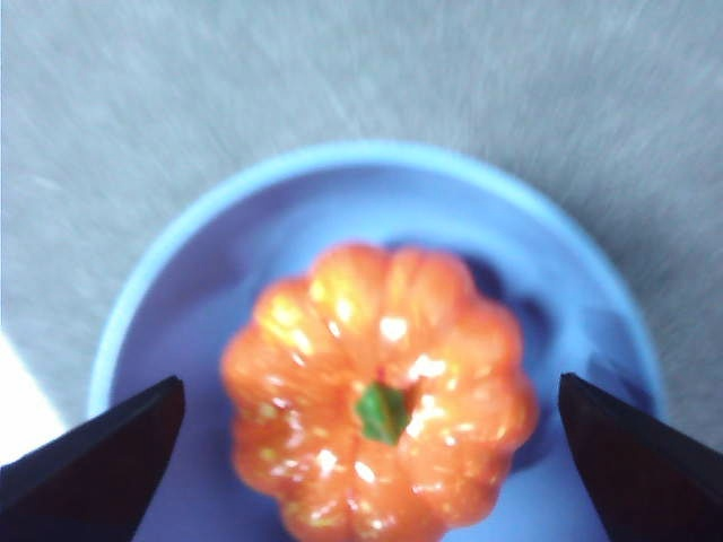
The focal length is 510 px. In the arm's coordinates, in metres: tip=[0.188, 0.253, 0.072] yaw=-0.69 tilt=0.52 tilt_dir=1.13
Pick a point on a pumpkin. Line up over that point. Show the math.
Pumpkin: at (383, 390)
Spot straight below the gripper: (374, 391)
Gap right in the image ≈ 0.003 m
Gap up in the image ≈ 0.001 m
Image right, in the arm's axes = (cos(yaw), sin(yaw)) = (cos(-0.69), sin(-0.69)) = (0.771, -0.637)
Image up, in the arm's axes = (-sin(yaw), cos(yaw)) = (0.637, 0.771)
Move = gap right × image right + gap up × image up = 0.003 × (0.771, -0.637) + 0.001 × (0.637, 0.771) = (0.003, -0.001) m
Target = tip + move = (0.188, 0.253) + (0.003, -0.001) = (0.191, 0.252) m
Length of the move = √(0.003² + (-0.001)²) = 0.003 m
Lined up already (within 0.02 m)? 0.003 < 0.02, so yes
